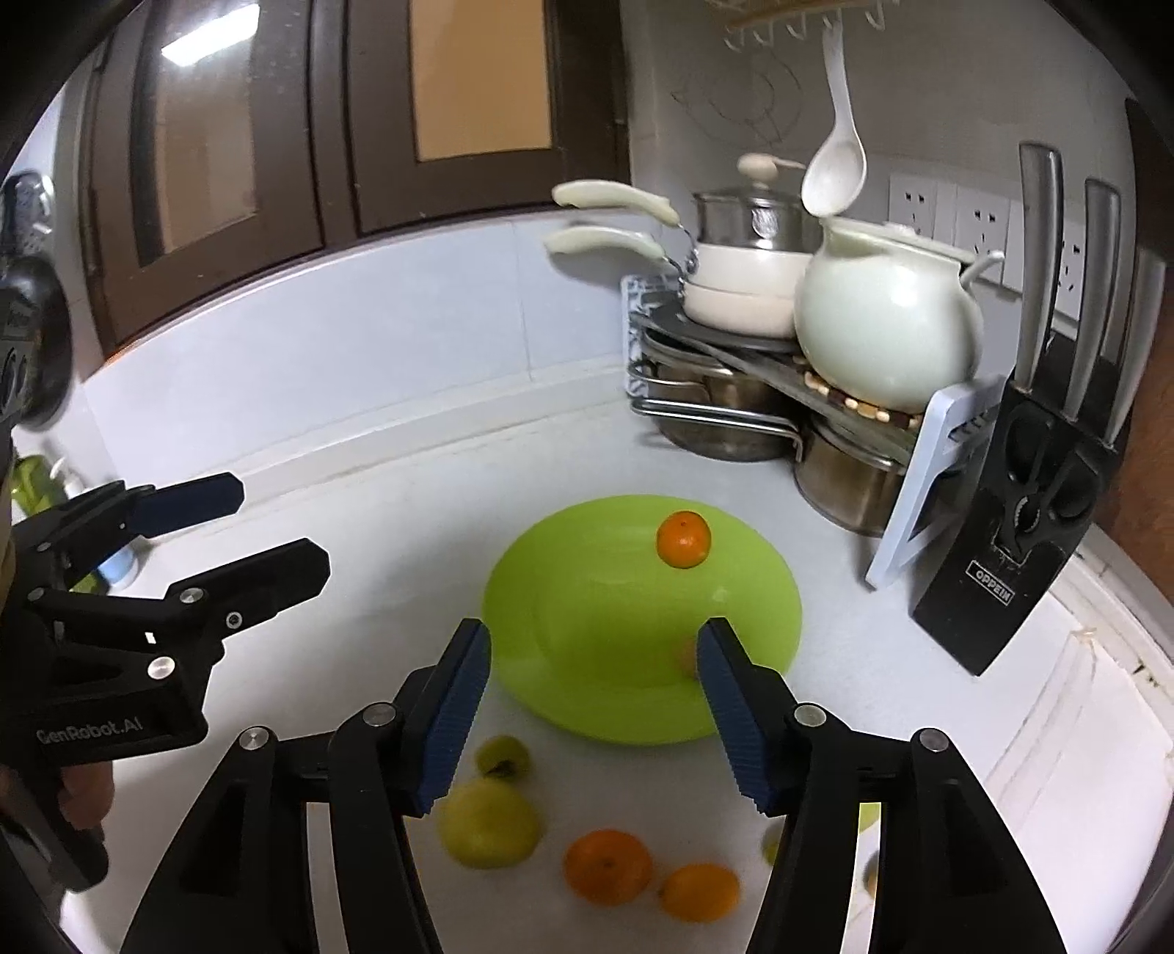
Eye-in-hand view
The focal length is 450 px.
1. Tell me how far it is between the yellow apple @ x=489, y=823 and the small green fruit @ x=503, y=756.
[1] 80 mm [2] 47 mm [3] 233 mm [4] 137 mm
2
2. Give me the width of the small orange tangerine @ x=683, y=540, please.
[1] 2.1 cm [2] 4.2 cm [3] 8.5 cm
2
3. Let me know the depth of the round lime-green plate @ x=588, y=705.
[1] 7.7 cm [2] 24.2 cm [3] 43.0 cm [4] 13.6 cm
2
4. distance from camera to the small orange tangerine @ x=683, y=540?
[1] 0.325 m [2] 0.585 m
1
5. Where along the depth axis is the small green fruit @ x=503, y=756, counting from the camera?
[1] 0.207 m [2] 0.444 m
1
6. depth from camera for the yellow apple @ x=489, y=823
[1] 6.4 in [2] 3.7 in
1
